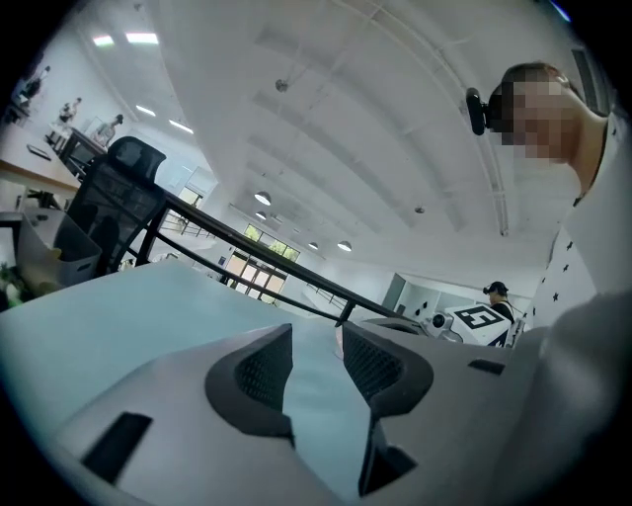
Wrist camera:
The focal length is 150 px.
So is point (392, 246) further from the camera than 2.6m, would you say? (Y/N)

Y

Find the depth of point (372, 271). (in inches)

211

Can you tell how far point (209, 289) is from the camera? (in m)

0.53

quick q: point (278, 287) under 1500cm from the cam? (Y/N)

Y

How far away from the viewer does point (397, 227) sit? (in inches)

176

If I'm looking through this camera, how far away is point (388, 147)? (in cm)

232

